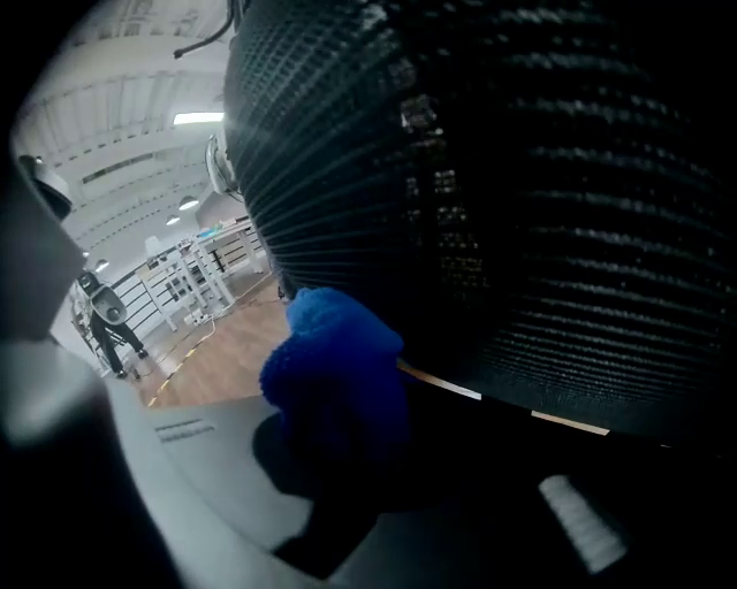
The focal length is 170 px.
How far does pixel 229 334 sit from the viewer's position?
1105 mm

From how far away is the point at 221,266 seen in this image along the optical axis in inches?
105.86

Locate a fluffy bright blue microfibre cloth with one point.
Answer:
[333, 367]

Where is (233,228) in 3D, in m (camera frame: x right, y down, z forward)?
(-1.513, -0.688, 1.542)

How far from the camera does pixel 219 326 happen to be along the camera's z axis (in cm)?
123.3

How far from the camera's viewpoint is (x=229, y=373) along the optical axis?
0.77 m

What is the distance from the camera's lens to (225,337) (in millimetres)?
1075

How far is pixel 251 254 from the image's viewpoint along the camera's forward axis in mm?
2186

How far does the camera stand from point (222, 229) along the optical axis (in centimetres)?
147.3

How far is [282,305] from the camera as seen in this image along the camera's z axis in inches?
52.55
